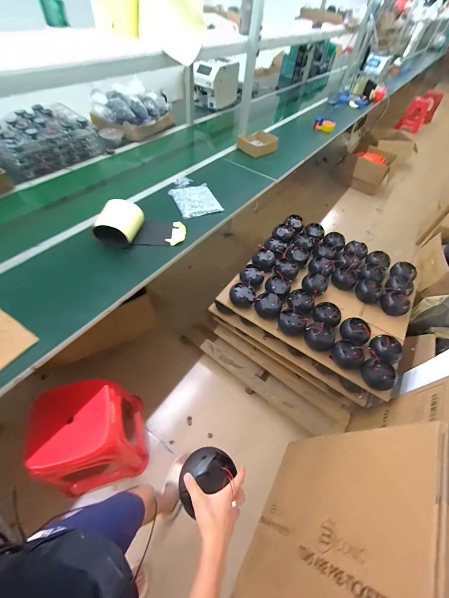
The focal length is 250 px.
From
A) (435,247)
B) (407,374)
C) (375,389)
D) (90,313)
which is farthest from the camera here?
(435,247)

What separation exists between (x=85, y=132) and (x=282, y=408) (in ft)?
5.996

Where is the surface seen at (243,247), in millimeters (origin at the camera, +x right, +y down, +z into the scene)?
(167, -462, 2286)

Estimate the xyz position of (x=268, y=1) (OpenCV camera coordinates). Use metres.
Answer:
(0.334, -2.252, 1.921)

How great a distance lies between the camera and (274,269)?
54.16 inches

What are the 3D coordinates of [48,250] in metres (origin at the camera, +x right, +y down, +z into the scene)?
(-0.693, -0.191, 1.001)

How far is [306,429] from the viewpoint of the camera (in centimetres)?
125.5

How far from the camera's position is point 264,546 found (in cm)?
95.8

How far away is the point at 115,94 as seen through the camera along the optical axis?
5.131ft

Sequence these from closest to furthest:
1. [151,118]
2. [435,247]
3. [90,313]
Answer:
[90,313] < [435,247] < [151,118]

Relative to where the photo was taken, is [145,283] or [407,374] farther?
[407,374]

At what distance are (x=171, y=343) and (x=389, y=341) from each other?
1119 mm

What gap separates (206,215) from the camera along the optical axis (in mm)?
1185

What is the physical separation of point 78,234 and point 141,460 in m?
1.030

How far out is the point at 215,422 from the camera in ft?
4.355

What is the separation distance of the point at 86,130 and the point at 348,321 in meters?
1.680

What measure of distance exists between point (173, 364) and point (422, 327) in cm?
147.8

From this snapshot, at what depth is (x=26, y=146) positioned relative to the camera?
4.016 ft

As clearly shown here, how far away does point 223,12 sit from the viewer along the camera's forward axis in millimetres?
1400

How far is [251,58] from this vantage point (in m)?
1.299

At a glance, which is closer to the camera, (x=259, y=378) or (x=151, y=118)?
(x=259, y=378)

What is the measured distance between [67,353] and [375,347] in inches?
61.41

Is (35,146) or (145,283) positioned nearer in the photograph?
(145,283)
